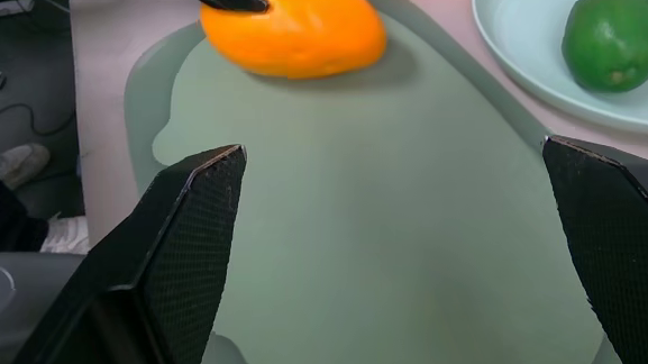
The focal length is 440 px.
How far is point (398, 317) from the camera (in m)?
0.187
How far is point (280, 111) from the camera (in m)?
0.263
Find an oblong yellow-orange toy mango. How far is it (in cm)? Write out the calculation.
Pixel: (320, 30)
Edges: (202, 25), (382, 25)
Apparent size = 382 - 202 = 180 px
Actual size ≈ 10.6 cm
Distance = focal length · actual size / apparent size = 440 · 10.6 / 180 = 25.9 cm
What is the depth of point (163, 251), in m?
0.061
